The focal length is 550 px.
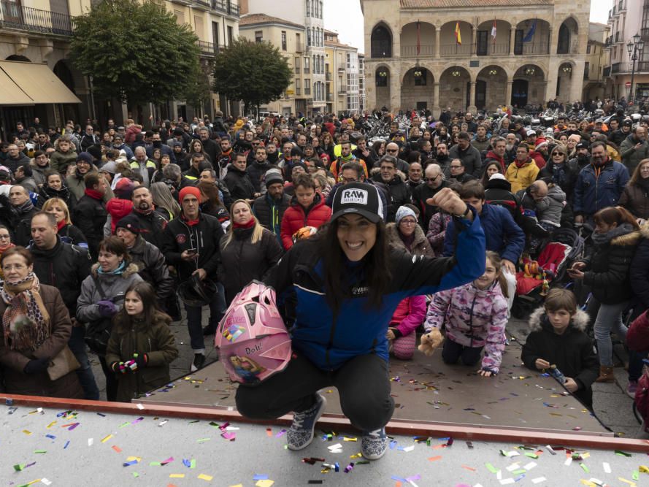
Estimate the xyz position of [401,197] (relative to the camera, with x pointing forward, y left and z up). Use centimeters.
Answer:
(756, -108, 64)

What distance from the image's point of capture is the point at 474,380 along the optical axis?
4.14 metres

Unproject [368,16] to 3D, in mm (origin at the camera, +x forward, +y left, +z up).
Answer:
(48835, -3928, 20334)

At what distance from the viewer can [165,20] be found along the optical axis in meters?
22.4

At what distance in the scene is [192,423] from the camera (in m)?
3.08

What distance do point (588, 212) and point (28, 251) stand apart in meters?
7.36

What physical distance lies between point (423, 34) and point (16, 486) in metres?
53.8

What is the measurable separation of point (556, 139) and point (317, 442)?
10.9 metres

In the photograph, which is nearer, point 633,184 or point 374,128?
point 633,184

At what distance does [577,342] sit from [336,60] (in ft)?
241

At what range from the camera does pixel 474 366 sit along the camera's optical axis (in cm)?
444

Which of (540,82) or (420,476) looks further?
(540,82)

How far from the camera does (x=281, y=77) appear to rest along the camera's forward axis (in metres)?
38.1

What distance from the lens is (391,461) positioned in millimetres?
2722

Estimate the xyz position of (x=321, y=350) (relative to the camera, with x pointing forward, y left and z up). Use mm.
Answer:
(2786, 15, -547)

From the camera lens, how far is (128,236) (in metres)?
5.28

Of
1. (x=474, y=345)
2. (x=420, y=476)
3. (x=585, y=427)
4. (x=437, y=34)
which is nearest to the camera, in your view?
(x=420, y=476)

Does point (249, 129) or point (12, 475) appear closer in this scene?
point (12, 475)

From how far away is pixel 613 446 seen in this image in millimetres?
2718

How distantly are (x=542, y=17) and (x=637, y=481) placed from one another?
177 feet

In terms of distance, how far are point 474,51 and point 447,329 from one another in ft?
169

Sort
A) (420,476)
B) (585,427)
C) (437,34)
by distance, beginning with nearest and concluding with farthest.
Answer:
(420,476)
(585,427)
(437,34)

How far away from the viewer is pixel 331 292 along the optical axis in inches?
103
